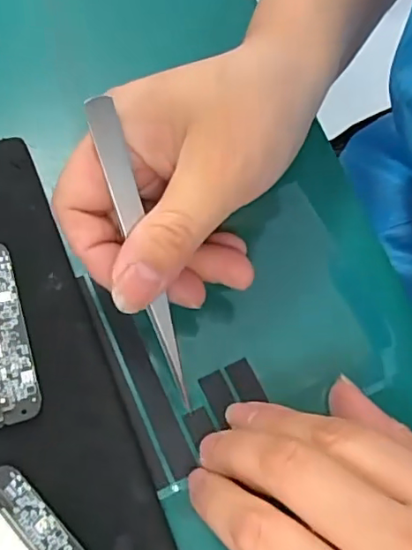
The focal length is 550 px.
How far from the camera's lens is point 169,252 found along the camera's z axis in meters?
0.184

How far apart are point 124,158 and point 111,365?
0.085 meters

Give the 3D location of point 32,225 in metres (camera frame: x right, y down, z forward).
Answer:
(-0.078, -0.022, 0.234)

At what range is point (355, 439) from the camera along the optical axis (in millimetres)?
187

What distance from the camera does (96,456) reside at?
206 mm

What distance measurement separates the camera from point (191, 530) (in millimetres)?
212

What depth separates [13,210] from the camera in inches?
9.23

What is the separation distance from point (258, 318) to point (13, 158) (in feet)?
0.434

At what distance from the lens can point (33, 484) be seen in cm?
19.6

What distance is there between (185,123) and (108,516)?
140 mm

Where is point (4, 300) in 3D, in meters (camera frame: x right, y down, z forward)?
(-0.082, 0.010, 0.215)

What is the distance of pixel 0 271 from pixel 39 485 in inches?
3.24

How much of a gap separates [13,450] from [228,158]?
0.423ft

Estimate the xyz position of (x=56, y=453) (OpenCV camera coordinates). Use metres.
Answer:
(-0.056, 0.064, 0.202)

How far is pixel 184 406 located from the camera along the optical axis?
225 millimetres

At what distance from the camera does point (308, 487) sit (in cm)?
16.8

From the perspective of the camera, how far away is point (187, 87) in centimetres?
18.5
